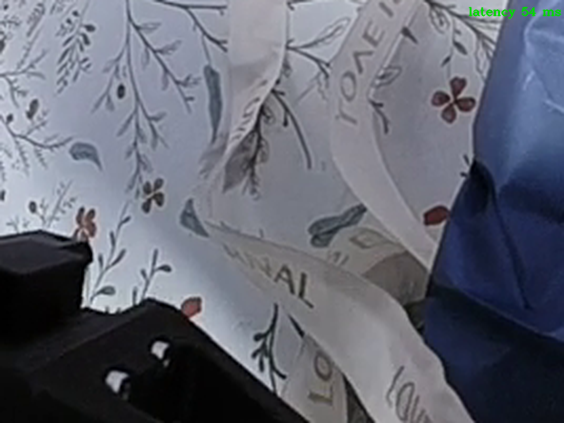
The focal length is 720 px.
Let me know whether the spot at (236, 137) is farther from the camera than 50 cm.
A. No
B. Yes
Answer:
A
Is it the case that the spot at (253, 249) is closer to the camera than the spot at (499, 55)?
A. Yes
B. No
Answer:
B
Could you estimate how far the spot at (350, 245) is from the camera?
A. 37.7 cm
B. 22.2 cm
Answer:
B
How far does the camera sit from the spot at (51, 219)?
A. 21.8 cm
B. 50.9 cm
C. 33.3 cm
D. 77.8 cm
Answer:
C
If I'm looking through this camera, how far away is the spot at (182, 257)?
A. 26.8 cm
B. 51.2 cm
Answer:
A
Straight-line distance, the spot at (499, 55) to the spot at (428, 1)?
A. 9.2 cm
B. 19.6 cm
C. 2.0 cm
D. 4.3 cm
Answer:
A
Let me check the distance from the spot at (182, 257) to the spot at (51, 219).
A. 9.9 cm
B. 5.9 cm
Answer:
A
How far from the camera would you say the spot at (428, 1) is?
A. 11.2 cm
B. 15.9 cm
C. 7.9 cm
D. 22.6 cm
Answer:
D
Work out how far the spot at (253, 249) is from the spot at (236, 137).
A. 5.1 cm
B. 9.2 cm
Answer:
A
